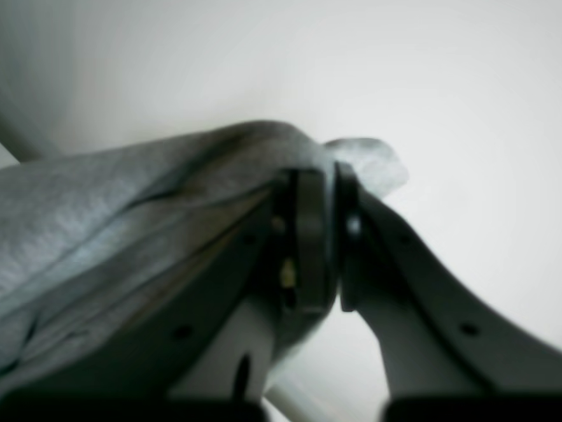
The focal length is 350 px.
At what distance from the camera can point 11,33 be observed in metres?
0.654

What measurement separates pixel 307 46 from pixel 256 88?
102 millimetres

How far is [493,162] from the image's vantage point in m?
0.460

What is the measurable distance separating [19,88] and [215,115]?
0.375 metres

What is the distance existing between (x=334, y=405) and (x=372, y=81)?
64.9cm

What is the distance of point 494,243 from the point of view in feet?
1.628

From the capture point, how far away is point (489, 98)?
434mm

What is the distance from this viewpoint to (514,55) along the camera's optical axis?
16.05 inches

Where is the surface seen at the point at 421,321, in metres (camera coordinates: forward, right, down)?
(0.059, 0.025, 0.020)

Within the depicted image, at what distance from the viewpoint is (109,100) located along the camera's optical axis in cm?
64.7

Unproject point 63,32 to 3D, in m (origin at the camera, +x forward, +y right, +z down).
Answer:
(0.622, -0.357, -0.296)

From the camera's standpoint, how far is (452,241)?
520mm

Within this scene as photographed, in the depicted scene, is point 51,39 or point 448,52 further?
point 51,39

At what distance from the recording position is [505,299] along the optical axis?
52.0 cm

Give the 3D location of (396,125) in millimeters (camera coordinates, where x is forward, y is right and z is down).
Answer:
(490, 168, -125)

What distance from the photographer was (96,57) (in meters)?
0.618

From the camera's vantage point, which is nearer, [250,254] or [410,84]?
[250,254]

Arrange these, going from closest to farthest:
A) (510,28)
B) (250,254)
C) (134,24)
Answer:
1. (250,254)
2. (510,28)
3. (134,24)

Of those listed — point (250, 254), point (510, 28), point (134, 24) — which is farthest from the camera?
point (134, 24)

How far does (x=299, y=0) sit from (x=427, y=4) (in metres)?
0.172

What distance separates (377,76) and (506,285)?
0.381m

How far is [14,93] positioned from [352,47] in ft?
2.018

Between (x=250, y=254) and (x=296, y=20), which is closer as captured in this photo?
(x=250, y=254)
